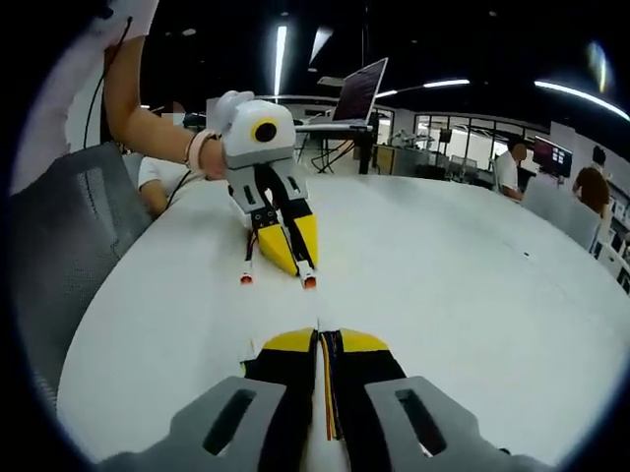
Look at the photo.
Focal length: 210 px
Measured from the camera, pixel (403, 123) is 5.09 m away.
Measured from the camera, pixel (262, 92) is 4.58 m away.
Measured from the camera, pixel (297, 73) is 3.75 m away.
Measured from the camera, pixel (264, 105) is 0.17 m away.
Measured from the camera, pixel (324, 116) is 4.86 m away.
Measured from the camera, pixel (425, 217) is 0.32 m away.
